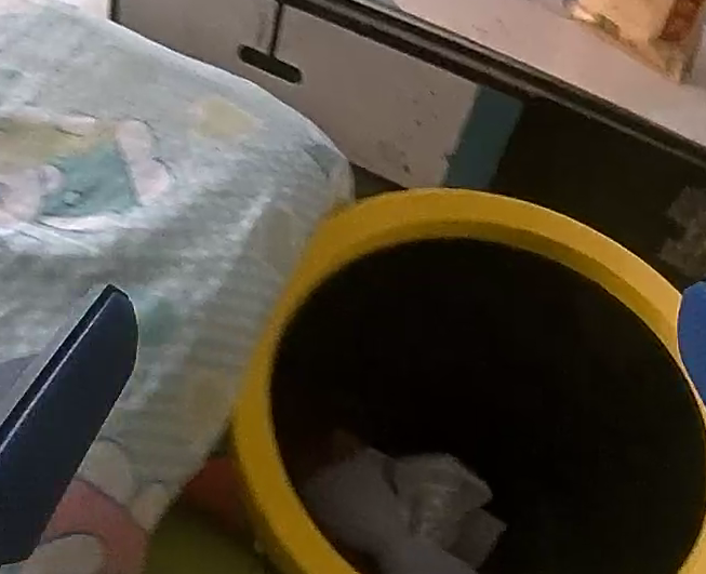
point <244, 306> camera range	245 mm
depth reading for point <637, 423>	381 mm
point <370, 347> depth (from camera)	449 mm
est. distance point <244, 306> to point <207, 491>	78 mm
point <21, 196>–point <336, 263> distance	163 mm
